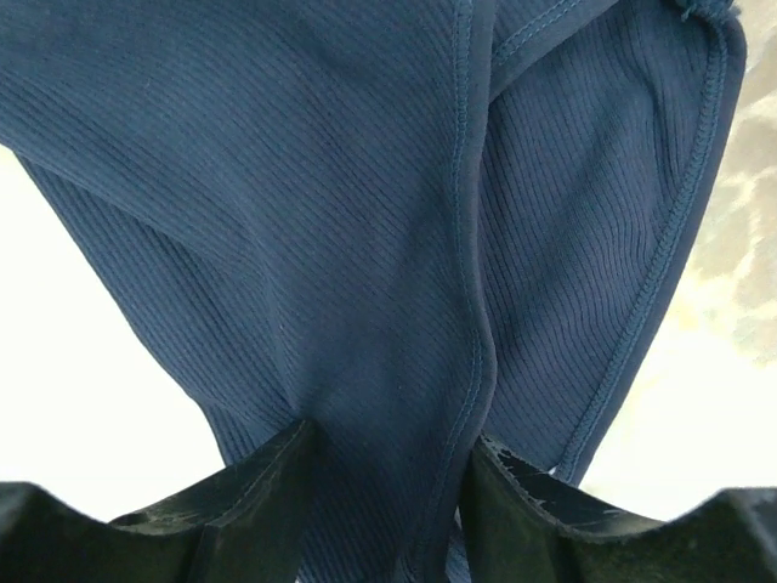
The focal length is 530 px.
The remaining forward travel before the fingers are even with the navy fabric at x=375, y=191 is 2.3 cm.
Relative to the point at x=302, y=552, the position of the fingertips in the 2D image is higher.
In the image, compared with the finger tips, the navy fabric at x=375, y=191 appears higher.
